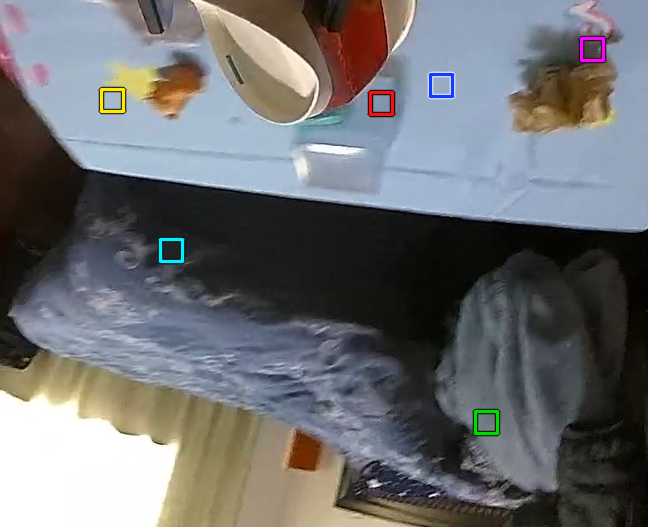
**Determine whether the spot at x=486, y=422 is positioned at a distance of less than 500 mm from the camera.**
No.

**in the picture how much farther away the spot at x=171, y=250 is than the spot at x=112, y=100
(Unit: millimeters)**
By about 312 mm.

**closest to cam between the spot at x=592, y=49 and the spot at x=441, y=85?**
It's the spot at x=592, y=49.

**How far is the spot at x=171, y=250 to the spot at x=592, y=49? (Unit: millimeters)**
I get 567 mm.

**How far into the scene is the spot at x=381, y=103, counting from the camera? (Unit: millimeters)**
The depth is 295 mm.

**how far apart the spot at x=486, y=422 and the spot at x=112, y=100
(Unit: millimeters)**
They're about 703 mm apart.

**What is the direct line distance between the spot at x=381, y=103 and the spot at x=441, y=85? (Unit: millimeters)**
Around 39 mm, point to point.

